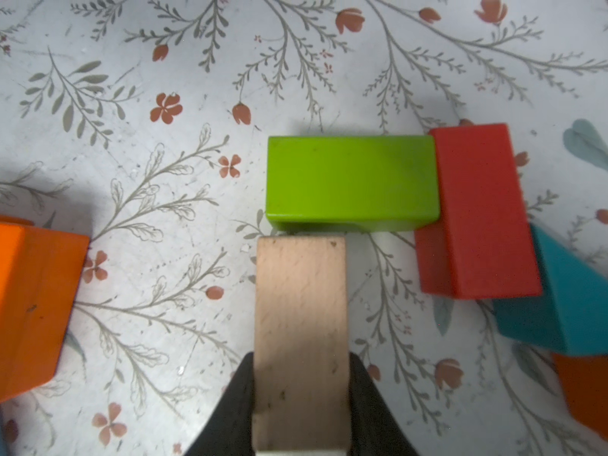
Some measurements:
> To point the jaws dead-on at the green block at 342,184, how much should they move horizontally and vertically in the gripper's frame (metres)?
right 0.013 metres, then up 0.059 metres
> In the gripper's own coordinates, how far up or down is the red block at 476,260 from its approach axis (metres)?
up 0.039 metres
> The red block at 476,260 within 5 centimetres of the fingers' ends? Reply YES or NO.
NO
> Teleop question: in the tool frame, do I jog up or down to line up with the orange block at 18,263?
up
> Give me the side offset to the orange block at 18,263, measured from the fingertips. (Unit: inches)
left 4.0 inches
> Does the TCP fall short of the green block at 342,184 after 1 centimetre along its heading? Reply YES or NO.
YES
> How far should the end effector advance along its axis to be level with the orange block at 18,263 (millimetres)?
around 11 millimetres
